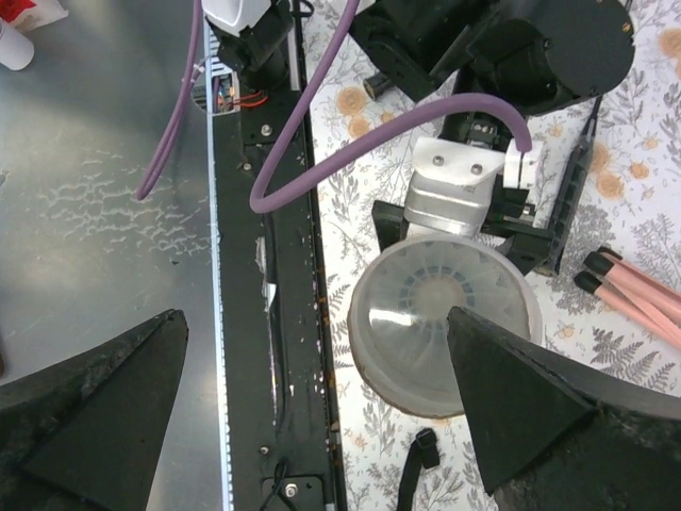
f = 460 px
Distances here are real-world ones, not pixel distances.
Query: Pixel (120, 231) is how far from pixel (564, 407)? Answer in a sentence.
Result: The segment joining pixel (564, 407) and pixel (120, 231) has a length of 24.3 inches.
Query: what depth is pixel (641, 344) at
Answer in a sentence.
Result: The distance between the camera and pixel (641, 344) comes out to 20.6 inches.
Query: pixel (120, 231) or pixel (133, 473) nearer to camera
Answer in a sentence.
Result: The nearer to the camera, of pixel (120, 231) and pixel (133, 473), is pixel (133, 473).
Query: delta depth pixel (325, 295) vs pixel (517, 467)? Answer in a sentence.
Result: Measured from the camera, pixel (325, 295) sits behind pixel (517, 467) by 18.4 inches.
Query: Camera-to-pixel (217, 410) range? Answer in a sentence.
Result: Pixel (217, 410) is at a depth of 21.5 inches.
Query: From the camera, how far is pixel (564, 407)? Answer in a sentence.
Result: The camera sees pixel (564, 407) at a depth of 3.1 inches.
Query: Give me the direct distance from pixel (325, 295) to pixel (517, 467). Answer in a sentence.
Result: As the crow flies, pixel (325, 295) to pixel (517, 467) is 18.6 inches.
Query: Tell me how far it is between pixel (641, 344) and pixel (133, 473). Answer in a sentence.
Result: Pixel (641, 344) and pixel (133, 473) sit about 22.4 inches from each other.
